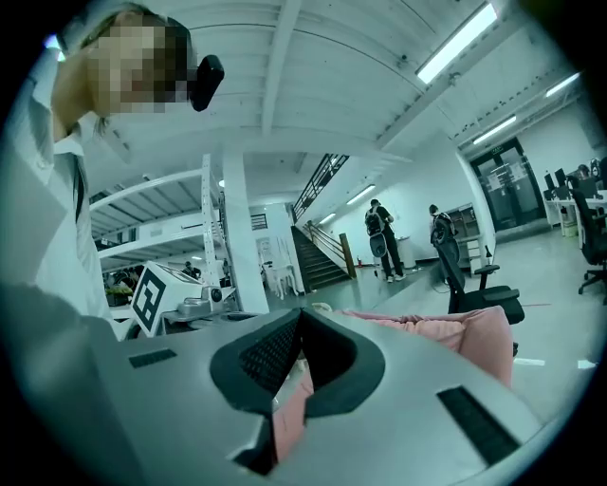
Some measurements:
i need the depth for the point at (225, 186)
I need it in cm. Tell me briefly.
The estimated depth of the point at (225, 186) from the camera is 133.1 cm.
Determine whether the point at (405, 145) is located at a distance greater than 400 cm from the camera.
Nope.
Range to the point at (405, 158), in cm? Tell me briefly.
Relative to the camera, the point at (405, 158) sits at a depth of 257.3 cm.
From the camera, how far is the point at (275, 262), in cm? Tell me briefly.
From where the picture was taken, the point at (275, 262) is about 364.5 cm away.
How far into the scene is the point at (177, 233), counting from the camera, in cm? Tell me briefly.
From the viewpoint of this photo, the point at (177, 233) is 71.8 cm away.
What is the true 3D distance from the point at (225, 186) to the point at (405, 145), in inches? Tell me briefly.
A string stretched from the point at (225, 186) to the point at (405, 145) would measure 136.9 in.
